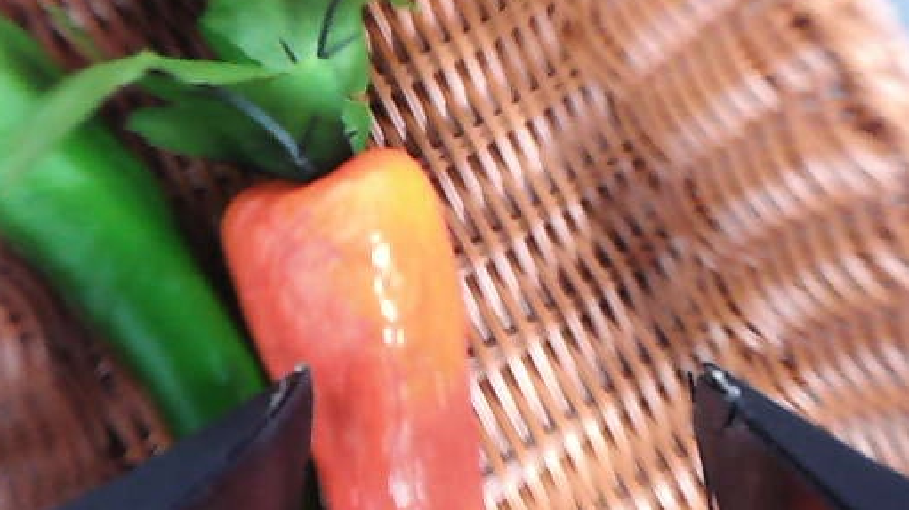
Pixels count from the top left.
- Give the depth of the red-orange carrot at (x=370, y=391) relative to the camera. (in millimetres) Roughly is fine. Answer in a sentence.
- Looking through the camera, the red-orange carrot at (x=370, y=391) is about 144 mm away.
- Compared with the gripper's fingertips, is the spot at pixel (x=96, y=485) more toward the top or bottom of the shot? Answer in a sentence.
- The spot at pixel (x=96, y=485) is closer to the bottom edge than the gripper's fingertips.
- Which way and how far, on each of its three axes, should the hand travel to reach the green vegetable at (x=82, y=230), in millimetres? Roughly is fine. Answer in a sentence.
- The fingertips will meet the green vegetable at (x=82, y=230) after a gripper-frame move of 78 mm to the left, 19 mm up and 25 mm forward.
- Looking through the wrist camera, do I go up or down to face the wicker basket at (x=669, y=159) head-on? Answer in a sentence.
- In image space, the end effector points at the wicker basket at (x=669, y=159) after moving up.
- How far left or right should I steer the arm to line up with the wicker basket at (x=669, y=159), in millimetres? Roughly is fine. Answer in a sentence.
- The TCP must translate sideways to align with the wicker basket at (x=669, y=159), by 38 mm to the right.
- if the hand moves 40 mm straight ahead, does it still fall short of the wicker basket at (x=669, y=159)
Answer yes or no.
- yes
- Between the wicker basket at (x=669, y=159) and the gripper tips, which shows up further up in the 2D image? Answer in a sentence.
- The wicker basket at (x=669, y=159) is further up in the 2D image.
